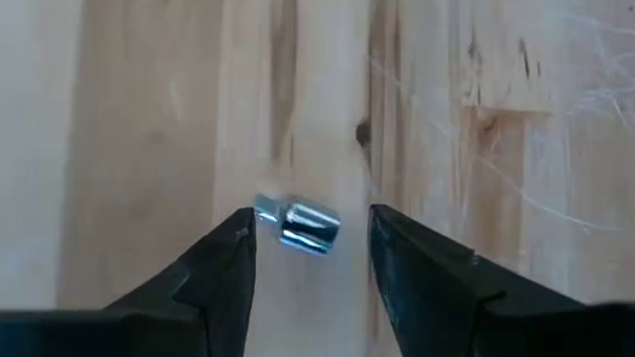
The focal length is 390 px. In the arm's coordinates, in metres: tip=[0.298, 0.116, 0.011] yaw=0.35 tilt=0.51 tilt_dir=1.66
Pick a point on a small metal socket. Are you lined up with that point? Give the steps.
Small metal socket: at (307, 223)
Where the gripper would land: (304, 225)
Offset right in the image ≈ 0.000 m
Offset up in the image ≈ 0.000 m
Image right, in the arm's axes = (cos(yaw), sin(yaw)) = (cos(0.35), sin(0.35)) = (0.939, 0.343)
Image up, in the arm's axes = (-sin(yaw), cos(yaw)) = (-0.343, 0.939)
Move = offset right × image right + offset up × image up = 0.000 × (0.939, 0.343) + 0.000 × (-0.343, 0.939) = (0.000, 0.000) m
Target = tip + move = (0.298, 0.116) + (0.000, 0.000) = (0.298, 0.116) m
Distance to move = √(0.000² + 0.000²) = 0.000 m
Lined up (within 0.02 m)? 0.000 < 0.02, so yes
